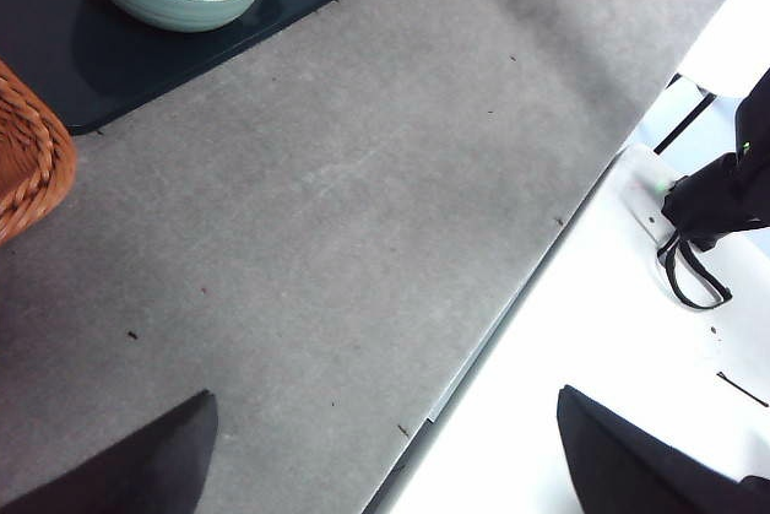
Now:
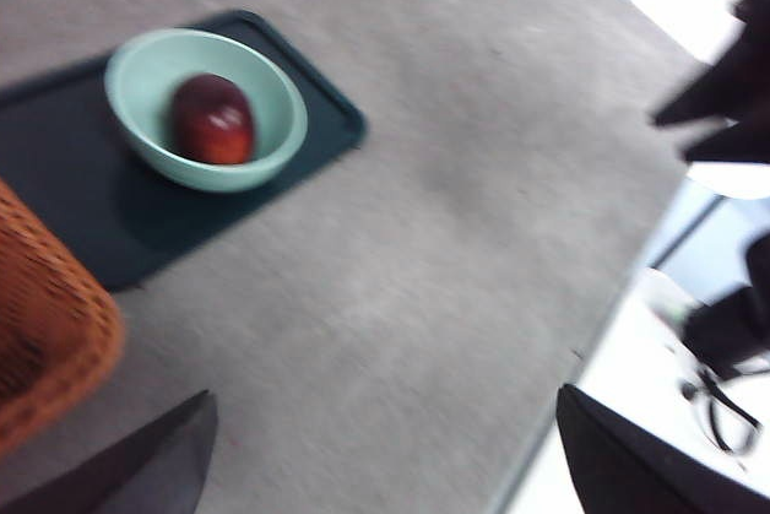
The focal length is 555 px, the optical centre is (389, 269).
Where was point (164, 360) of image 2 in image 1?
[129, 205]
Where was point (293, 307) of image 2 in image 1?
[266, 161]
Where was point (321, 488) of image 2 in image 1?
[296, 336]
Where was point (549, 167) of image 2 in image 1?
[543, 34]
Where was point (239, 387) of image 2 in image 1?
[209, 236]
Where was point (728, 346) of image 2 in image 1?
[710, 216]
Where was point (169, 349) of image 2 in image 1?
[133, 194]
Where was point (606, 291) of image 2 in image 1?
[595, 164]
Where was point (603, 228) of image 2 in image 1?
[596, 101]
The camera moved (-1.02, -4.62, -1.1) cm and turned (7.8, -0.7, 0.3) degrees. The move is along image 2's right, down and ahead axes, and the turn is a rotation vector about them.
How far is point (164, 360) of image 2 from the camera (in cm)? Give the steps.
In image 1: (129, 205)
Lens distortion: small
Corrected for the turn = (129, 205) rotated by (-7.8, 0.7, -0.3) degrees = (139, 282)
Shift in y = 282 − 360 = -78 px
Pixels from centre = 282 − 269 = 13 px
Depth = (focal length × move down − pixels from centre × move ahead) ÷ shift = (555 × (-4.62) − 13 × (-1.1)) ÷ (-78) = (-2564.1 − (-14.3)) ÷ (-78) = -2549.8 ÷ (-78) = 32.7 cm
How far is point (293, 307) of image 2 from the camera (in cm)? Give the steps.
In image 1: (266, 161)
Lens distortion: small
Corrected for the turn = (266, 161) rotated by (-7.8, 0.7, -0.3) degrees = (275, 239)
Shift in y = 239 − 307 = -68 px
Pixels from centre = 239 − 269 = -30 px
Depth = (focal length × move down − pixels from centre × move ahead) ÷ shift = (555 × (-4.62) − (-30) × (-1.1)) ÷ (-68) = (-2564.1 − 33) ÷ (-68) = -2597.1 ÷ (-68) = 38.2 cm
